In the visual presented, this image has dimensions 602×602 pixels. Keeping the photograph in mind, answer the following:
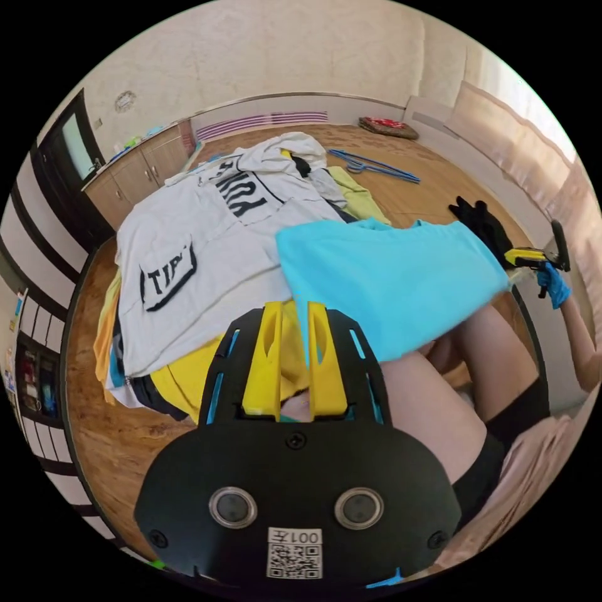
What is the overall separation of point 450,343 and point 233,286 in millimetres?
536

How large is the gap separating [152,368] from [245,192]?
1.256 feet

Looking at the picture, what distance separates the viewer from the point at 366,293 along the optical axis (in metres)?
0.218

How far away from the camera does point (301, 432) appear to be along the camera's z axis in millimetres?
49

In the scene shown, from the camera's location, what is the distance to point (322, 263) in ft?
0.758

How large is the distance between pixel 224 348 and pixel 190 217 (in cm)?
38.7

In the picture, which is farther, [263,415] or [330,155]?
[330,155]

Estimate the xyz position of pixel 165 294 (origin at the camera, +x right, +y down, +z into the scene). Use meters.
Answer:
(-0.234, -0.018, 0.244)

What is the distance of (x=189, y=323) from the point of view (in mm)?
227

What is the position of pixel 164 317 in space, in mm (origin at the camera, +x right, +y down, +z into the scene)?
(-224, 21, 232)

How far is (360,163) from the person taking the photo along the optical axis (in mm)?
568

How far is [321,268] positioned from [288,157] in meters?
0.325

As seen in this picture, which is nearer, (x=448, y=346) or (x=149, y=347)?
(x=149, y=347)

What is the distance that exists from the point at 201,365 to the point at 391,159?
1170mm

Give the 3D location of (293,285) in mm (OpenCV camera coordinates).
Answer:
(-13, -26, 232)

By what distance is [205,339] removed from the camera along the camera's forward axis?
22.4 centimetres

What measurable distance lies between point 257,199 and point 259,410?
0.381 meters

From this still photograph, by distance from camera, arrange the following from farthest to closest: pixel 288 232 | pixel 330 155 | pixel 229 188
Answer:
pixel 330 155 → pixel 229 188 → pixel 288 232

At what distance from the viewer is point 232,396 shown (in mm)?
63

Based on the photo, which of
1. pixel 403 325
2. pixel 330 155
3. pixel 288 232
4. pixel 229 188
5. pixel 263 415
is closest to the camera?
pixel 263 415

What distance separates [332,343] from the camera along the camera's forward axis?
3.47 inches

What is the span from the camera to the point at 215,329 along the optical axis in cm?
22.5

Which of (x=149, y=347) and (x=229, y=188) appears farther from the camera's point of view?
(x=229, y=188)
